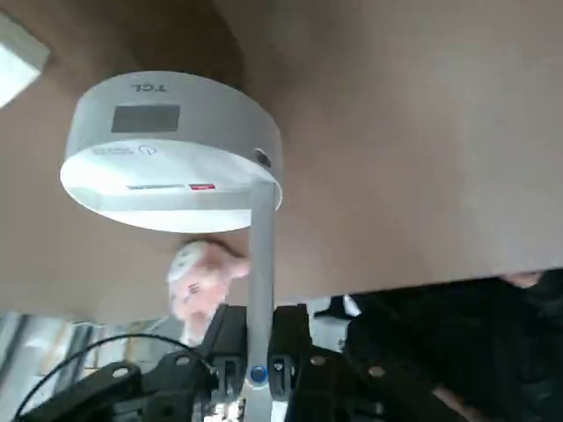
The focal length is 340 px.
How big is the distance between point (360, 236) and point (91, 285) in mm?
461

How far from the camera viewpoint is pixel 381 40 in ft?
0.61

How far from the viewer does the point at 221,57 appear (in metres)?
0.20

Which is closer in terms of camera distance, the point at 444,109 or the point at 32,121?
the point at 444,109

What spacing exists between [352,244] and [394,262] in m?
0.08

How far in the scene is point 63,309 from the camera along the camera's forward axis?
721mm

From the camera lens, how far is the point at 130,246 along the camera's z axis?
0.43 meters

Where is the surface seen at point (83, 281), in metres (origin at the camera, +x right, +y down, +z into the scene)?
(-0.333, 0.111, 0.559)

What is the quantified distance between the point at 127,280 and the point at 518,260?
1.853 ft

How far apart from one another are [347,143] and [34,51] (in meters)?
0.20

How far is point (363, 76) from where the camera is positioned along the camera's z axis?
0.673 feet

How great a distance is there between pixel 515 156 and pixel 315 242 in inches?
8.42

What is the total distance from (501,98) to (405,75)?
0.07 metres

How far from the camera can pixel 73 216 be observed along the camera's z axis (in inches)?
14.50

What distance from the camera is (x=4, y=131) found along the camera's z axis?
0.838ft

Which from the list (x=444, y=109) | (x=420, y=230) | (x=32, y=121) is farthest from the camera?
(x=420, y=230)

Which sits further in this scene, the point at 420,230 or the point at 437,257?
the point at 437,257

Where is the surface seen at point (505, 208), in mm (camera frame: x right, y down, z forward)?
(214, -6, 326)

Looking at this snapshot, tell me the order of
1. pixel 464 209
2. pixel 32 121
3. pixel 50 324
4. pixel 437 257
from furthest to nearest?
pixel 50 324
pixel 437 257
pixel 464 209
pixel 32 121

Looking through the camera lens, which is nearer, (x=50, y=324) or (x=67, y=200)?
(x=67, y=200)

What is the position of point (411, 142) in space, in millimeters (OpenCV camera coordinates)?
(95, -54, 253)

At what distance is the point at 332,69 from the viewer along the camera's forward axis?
20.2 cm

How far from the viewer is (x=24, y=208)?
35.6cm
